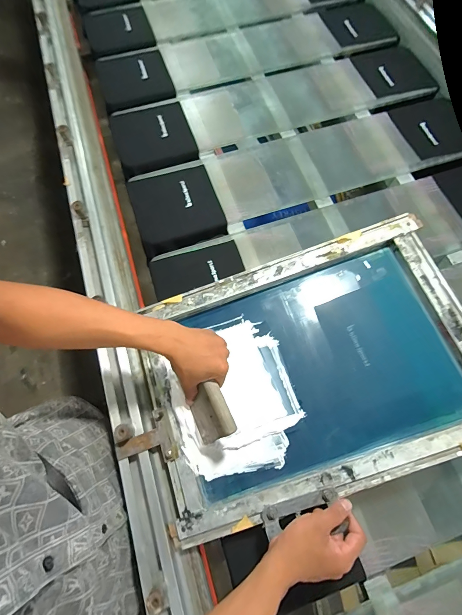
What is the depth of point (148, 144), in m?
0.739
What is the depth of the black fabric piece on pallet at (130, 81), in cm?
82.3
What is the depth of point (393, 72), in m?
0.823
